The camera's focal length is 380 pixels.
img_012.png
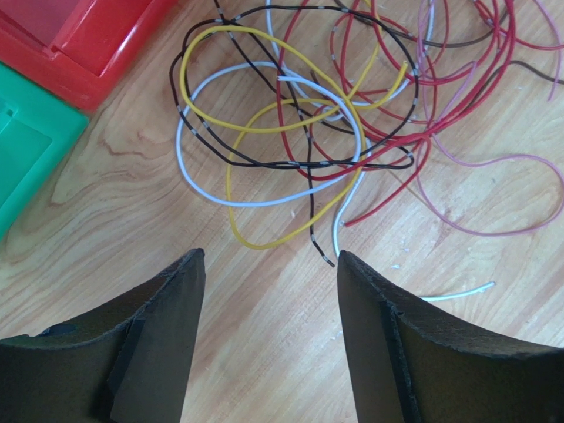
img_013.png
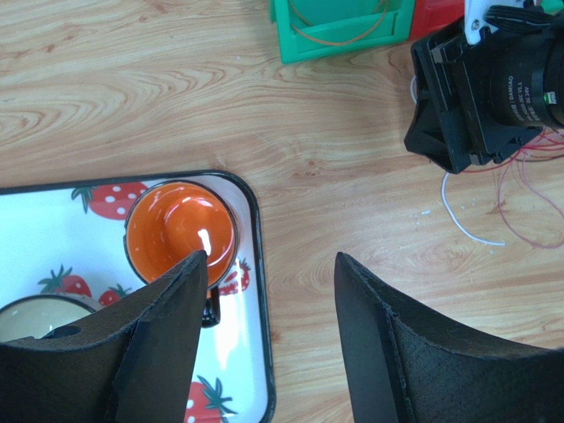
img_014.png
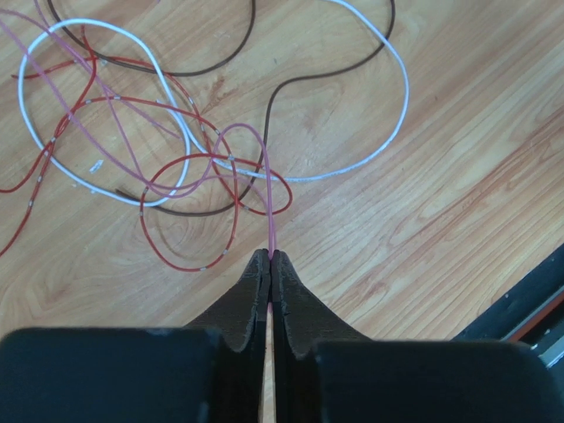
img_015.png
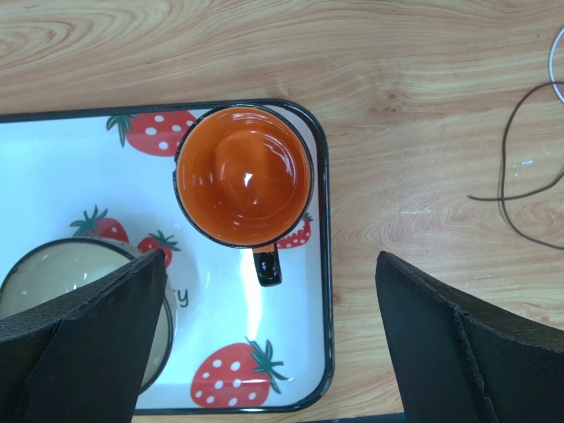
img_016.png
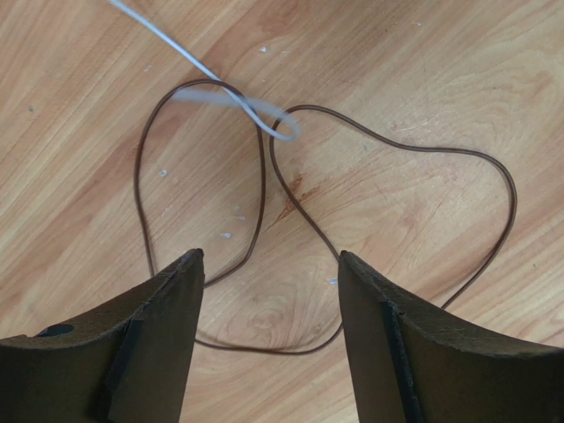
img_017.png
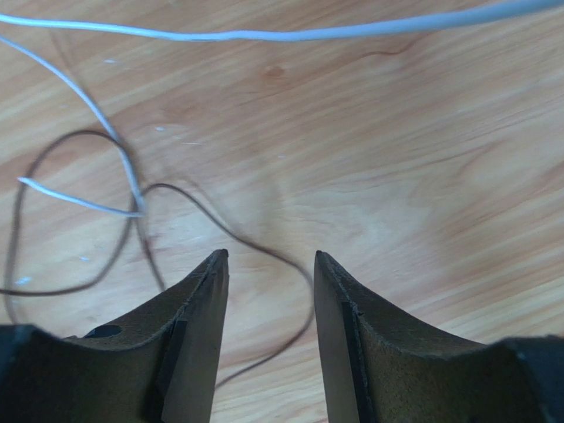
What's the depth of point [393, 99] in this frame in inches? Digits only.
7.5
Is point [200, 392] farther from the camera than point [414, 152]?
no
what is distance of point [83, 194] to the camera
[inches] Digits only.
7.8
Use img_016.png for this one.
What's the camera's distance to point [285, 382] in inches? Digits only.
7.8
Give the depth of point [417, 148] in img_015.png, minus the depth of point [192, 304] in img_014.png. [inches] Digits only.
4.3
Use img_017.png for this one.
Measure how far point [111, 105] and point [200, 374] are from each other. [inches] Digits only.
6.0
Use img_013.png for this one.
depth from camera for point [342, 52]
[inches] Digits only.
15.1
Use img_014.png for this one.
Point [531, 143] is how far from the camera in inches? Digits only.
9.4
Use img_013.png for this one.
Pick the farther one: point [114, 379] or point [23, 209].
point [23, 209]
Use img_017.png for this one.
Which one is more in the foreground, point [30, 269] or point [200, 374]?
point [200, 374]
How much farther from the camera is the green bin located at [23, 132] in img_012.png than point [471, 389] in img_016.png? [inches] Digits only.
3.8
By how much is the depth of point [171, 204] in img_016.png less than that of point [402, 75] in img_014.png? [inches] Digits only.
1.8
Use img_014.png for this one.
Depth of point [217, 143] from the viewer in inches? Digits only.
8.2
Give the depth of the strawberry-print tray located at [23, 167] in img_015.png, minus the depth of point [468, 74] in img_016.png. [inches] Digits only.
6.5
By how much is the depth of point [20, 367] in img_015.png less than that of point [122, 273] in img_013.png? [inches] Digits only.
12.2
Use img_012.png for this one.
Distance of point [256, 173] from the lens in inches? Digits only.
7.9
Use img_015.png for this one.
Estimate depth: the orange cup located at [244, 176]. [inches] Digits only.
12.2
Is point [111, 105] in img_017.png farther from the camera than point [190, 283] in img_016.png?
yes
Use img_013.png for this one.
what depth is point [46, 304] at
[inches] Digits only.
12.1
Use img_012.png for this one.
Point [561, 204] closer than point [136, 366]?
no
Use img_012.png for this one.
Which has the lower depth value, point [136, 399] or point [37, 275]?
point [136, 399]
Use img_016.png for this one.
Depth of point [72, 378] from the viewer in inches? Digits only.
2.0
